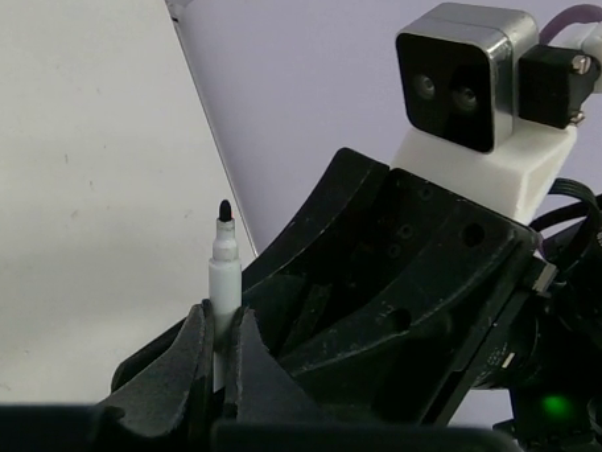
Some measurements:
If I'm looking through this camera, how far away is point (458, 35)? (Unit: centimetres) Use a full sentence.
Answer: From the lens, point (458, 35) is about 18 cm away.
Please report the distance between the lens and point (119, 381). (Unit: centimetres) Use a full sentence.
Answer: The distance between the lens and point (119, 381) is 16 cm.
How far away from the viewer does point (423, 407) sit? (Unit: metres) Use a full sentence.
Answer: From the lens, point (423, 407) is about 0.17 m away.
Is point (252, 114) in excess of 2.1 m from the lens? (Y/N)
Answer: N
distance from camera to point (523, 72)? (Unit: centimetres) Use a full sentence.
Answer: From the viewpoint of this photo, point (523, 72) is 17 cm away.
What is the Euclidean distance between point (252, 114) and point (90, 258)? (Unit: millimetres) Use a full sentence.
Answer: Measured in 3D, the distance from point (252, 114) to point (90, 258) is 412 mm.
